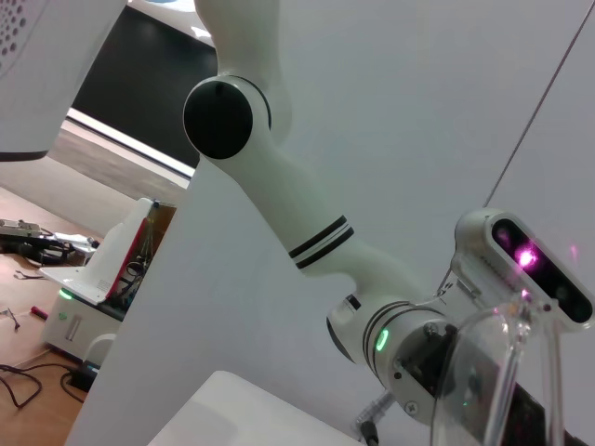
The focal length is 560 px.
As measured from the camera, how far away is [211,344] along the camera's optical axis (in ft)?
2.512

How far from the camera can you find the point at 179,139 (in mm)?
3757

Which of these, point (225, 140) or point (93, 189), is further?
point (93, 189)

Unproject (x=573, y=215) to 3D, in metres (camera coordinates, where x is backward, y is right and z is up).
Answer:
(-0.672, 0.318, 0.011)

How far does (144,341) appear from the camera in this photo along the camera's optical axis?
2.583 feet

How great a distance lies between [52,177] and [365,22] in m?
3.199

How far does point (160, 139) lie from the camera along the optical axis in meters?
3.774

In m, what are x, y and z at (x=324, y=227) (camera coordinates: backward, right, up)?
(-0.424, 0.016, -0.002)

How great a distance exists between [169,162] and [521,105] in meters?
3.284

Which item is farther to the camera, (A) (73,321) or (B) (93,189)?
(B) (93,189)

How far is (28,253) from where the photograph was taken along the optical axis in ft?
8.884

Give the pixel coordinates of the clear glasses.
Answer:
[507, 372]

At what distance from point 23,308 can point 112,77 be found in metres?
2.084

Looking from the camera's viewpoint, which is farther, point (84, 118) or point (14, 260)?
point (84, 118)

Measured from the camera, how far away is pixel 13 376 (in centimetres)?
173.9

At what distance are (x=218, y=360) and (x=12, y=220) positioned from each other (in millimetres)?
2403

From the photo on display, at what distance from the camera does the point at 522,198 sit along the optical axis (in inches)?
26.76

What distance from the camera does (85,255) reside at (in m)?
2.796
